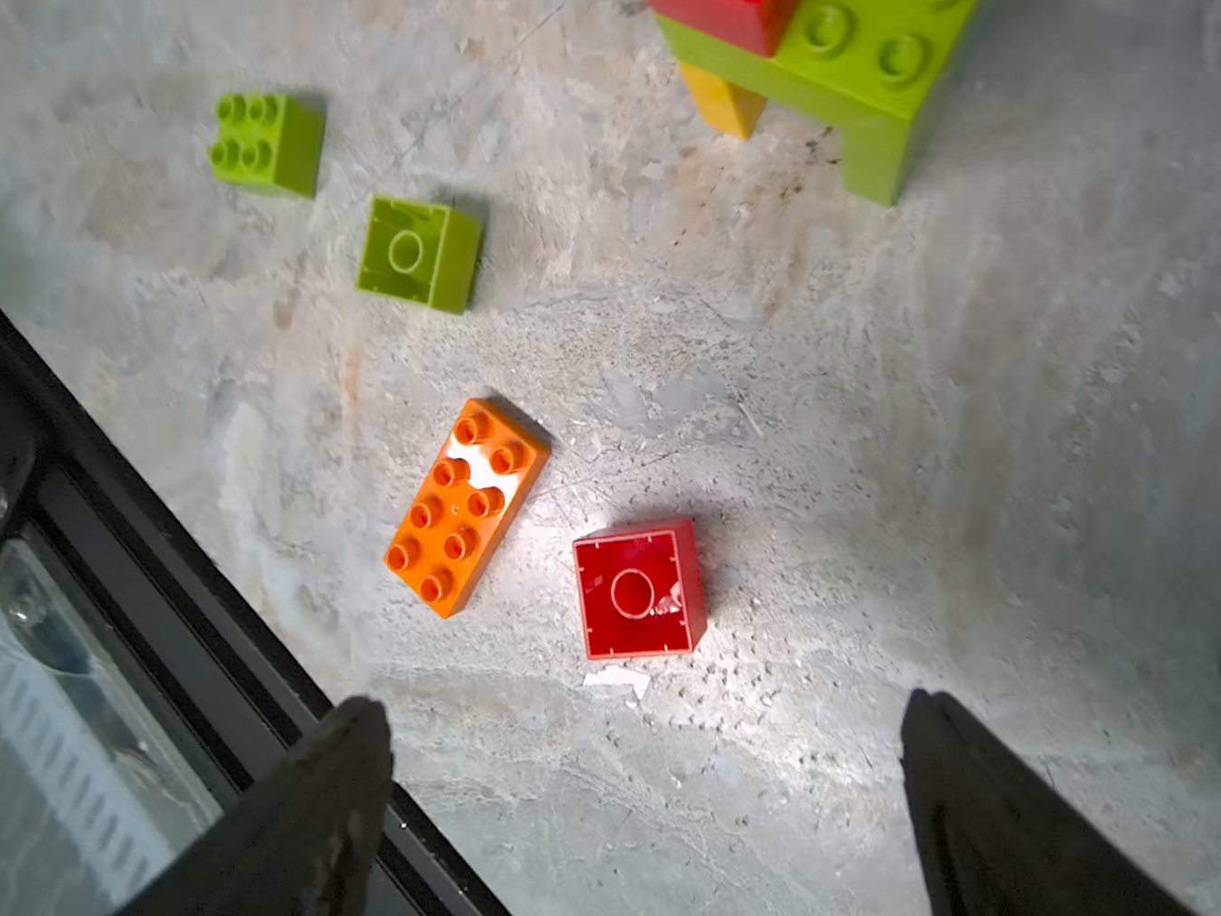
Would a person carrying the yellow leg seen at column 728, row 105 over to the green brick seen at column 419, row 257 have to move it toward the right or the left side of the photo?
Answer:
left
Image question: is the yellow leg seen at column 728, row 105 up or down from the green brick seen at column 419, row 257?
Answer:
up
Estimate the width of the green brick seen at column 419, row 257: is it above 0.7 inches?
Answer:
yes
